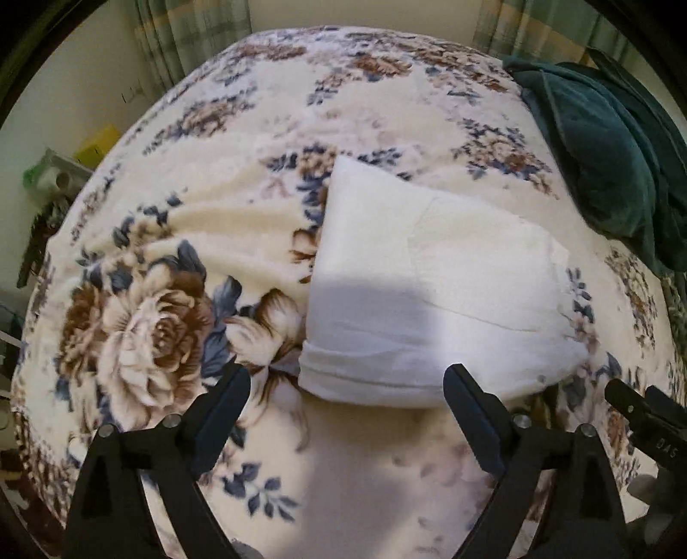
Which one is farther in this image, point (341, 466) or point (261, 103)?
point (261, 103)

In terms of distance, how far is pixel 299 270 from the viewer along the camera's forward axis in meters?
0.235

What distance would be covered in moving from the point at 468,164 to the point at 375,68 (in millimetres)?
367

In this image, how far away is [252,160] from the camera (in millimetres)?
298

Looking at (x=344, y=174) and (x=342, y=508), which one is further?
(x=344, y=174)

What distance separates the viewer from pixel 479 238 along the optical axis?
0.756ft

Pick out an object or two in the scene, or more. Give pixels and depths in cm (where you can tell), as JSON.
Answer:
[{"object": "floral blanket", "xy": [180, 241], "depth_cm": 24.4}, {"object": "dark green blanket", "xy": [610, 154]}]

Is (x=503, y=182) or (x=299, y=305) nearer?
(x=299, y=305)

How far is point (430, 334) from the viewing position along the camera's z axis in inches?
7.54

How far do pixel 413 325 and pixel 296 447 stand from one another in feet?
0.431

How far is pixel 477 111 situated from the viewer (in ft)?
1.282

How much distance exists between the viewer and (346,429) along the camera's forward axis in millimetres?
184

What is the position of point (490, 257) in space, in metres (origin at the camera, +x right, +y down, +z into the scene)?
(0.138, -0.030, 0.224)

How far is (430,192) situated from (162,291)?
11.52 inches

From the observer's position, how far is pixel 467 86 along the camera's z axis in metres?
0.438

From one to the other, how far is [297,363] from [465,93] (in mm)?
614

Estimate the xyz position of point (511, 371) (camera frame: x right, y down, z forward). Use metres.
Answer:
(0.139, 0.070, 0.181)

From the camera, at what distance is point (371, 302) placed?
0.196 meters
